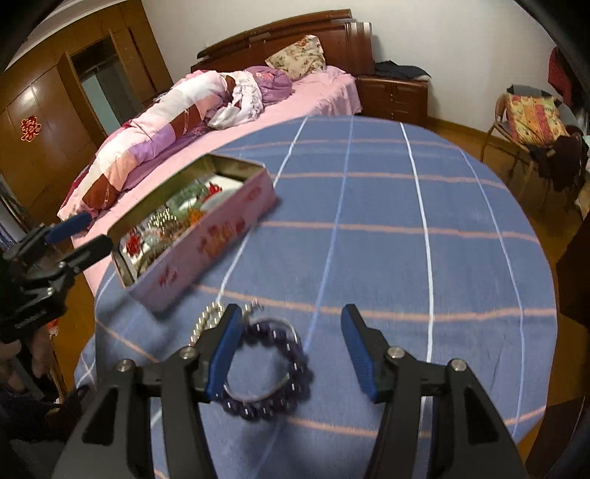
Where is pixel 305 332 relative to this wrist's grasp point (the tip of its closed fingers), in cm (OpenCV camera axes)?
(1.3, 2.5, 3.5)

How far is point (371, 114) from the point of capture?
138.0 centimetres

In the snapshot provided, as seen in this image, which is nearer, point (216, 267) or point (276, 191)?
point (216, 267)

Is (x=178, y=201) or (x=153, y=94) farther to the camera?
(x=153, y=94)

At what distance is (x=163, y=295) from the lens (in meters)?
0.20

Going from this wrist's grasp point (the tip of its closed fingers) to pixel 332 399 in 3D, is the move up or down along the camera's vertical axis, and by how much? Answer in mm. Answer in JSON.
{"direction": "down", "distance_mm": 62}

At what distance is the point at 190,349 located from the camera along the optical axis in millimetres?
75

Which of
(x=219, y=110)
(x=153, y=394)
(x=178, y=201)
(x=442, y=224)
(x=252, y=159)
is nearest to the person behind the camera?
(x=153, y=394)

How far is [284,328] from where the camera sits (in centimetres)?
16.9

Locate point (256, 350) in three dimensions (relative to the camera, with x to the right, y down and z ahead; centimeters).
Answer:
(-2.4, 7.6, 16.3)

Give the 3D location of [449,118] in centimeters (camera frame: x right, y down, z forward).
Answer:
(139.1, -115.1, 131.0)

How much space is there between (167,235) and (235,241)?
99 mm

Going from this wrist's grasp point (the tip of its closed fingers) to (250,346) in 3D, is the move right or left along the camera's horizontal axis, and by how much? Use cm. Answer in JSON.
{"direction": "left", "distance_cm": 3.0}

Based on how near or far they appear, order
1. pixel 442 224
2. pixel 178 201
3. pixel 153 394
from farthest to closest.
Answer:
pixel 178 201
pixel 442 224
pixel 153 394

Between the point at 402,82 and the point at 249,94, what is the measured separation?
1044 mm

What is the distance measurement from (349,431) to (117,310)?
265 mm

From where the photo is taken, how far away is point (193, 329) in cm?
18.3

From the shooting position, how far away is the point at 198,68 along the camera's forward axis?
1.79 m

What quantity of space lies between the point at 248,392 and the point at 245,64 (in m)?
2.38

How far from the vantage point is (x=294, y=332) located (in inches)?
6.50

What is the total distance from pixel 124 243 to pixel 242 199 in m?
0.20

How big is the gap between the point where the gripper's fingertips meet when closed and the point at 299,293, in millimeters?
57

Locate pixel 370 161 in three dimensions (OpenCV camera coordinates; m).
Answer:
(0.111, -0.120, 0.271)

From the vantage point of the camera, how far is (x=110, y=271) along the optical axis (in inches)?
9.93

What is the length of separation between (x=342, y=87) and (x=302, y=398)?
1.55 metres

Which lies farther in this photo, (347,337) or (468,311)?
(468,311)

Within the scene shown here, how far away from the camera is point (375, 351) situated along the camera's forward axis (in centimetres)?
7.7
